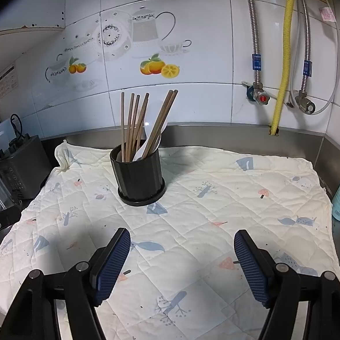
Pixel <170, 158> closer than 0.3 m to the lens? Yes or no?

No.

pixel <76, 101> or pixel <64, 223> nearer to camera

pixel <64, 223>

How big is the depth gap between pixel <122, 55> and pixel <239, 315> in m?

0.213

Tell me if the chopsticks at pixel <134, 124> is nearer to the camera than 0.2 m. Yes or no?

No.

What's the distance to pixel <262, 268> from the camera position in m?

0.067

distance from camera to pixel <165, 183> in m?

0.437

Could you work out the distance between pixel <239, 315> and the chopsticks at pixel <134, 124> in m?

0.425

Measure how far pixel <64, 223> and pixel <76, 101> are from each other. Give it in m.

0.359

